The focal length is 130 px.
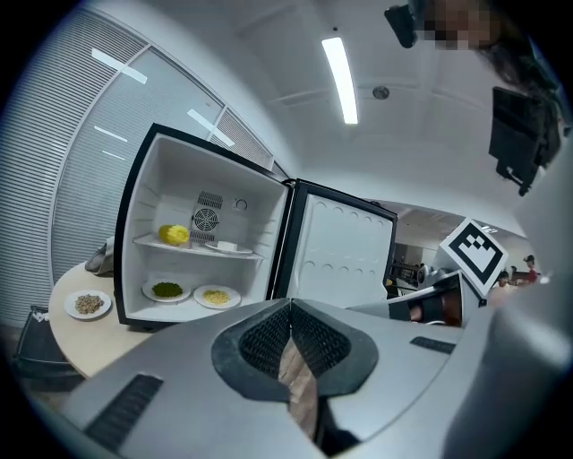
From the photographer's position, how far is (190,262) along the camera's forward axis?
416mm

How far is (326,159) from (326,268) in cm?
301.5

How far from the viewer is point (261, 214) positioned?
48.4cm

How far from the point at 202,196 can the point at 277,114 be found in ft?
8.040

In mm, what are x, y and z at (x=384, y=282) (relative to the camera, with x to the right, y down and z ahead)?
(346, 189, 407)

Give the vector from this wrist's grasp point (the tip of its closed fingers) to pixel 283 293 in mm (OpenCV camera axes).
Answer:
(-21, 126, 252)

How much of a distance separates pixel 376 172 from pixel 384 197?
51.7 centimetres

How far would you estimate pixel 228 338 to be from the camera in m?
0.053

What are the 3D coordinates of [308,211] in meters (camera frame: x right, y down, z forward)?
(0.059, -0.055, 0.383)

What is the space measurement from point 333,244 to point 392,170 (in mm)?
2747

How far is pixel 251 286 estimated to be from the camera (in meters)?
0.448

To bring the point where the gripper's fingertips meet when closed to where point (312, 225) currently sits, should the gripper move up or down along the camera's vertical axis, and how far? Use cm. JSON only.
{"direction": "up", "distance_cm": 6.7}

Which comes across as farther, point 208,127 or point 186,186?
point 208,127

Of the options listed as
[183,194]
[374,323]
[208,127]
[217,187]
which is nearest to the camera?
[374,323]

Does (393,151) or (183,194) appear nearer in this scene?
(183,194)

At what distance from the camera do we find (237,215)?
0.524m

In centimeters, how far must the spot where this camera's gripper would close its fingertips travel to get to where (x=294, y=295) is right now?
28.8

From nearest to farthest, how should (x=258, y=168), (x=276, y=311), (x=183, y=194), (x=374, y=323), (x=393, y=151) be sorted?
1. (x=374, y=323)
2. (x=276, y=311)
3. (x=258, y=168)
4. (x=183, y=194)
5. (x=393, y=151)

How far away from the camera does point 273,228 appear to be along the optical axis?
412 mm

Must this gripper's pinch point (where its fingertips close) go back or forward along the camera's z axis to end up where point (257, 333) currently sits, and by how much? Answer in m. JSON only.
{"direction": "back", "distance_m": 0.044}

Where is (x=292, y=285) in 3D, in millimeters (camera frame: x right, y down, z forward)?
(12, 157, 368)

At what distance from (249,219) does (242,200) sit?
83 millimetres

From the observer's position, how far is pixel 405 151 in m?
1.876

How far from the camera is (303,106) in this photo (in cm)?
191.1

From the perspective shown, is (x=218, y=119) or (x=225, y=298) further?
(x=218, y=119)

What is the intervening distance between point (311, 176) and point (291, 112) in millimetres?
1407

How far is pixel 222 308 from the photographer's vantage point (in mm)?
338
